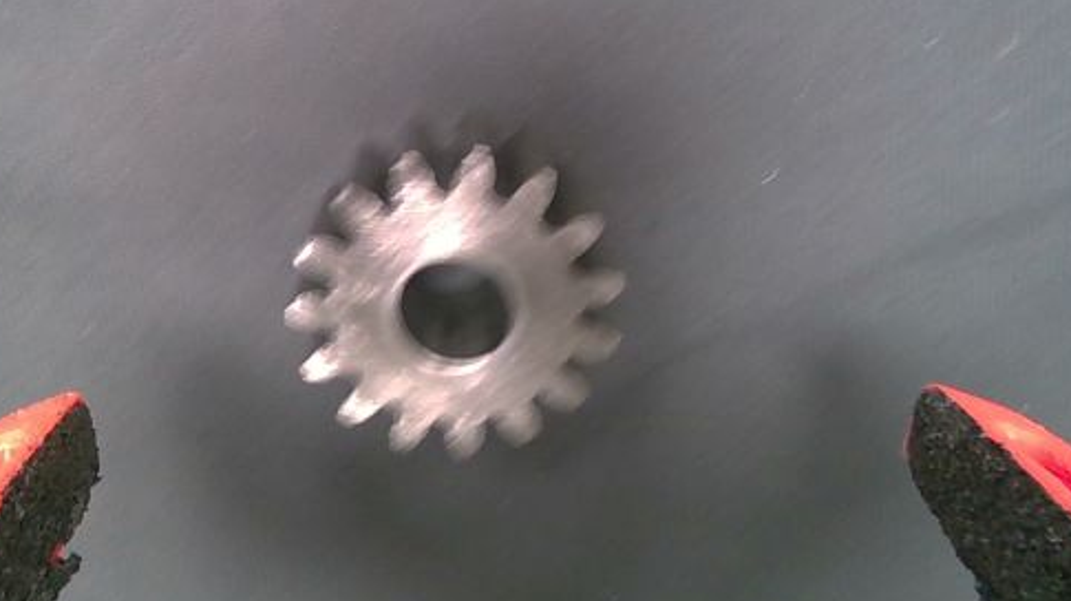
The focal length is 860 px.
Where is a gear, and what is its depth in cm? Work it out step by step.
Pixel: (478, 230)
Endpoints: (344, 231), (584, 384)
Apparent span = sqrt((584 - 344)^2 + (384 - 231)^2) = 285 px
Actual span ≈ 3.8 cm
Distance from the camera = focal length * actual span / apparent span = 860 * 3.8 / 285 = 11.5 cm
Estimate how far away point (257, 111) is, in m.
0.125
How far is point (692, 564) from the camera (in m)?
0.149
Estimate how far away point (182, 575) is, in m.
0.151
